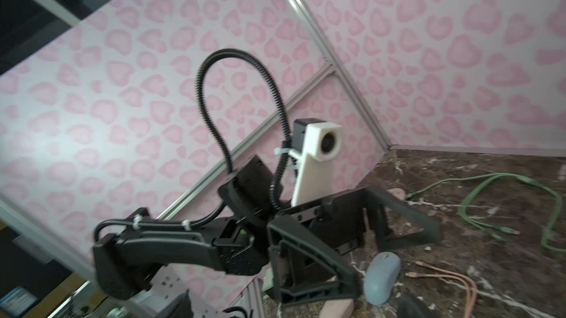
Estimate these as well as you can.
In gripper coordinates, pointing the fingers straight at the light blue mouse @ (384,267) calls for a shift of 19 centimetres right and 31 centimetres down.
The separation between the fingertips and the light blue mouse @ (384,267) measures 44 centimetres.
